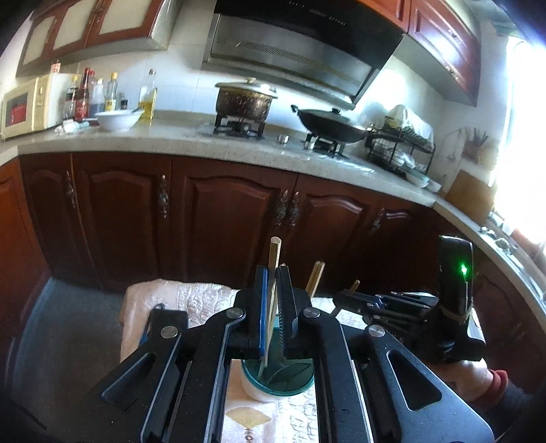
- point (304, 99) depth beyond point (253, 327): 95.3 cm.
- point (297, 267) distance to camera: 89.1 cm.
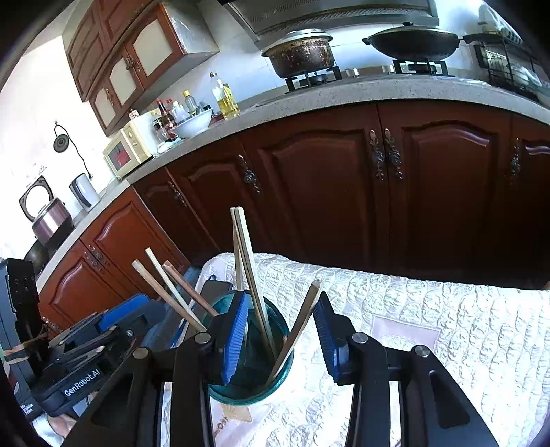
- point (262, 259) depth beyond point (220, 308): 15.0 cm.
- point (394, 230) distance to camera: 60.8 cm.
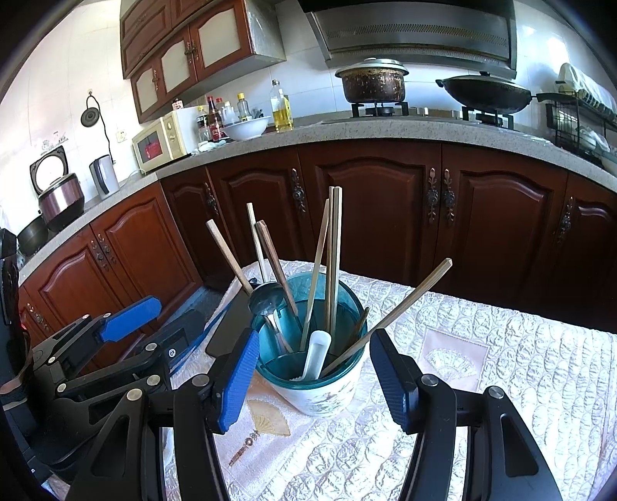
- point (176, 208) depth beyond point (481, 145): 62.6 cm.
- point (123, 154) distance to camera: 105.9 cm.
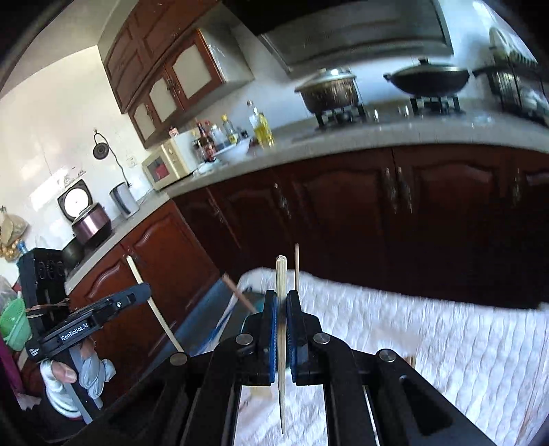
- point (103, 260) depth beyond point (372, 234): 14.6 cm.
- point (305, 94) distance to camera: 64.5 cm.
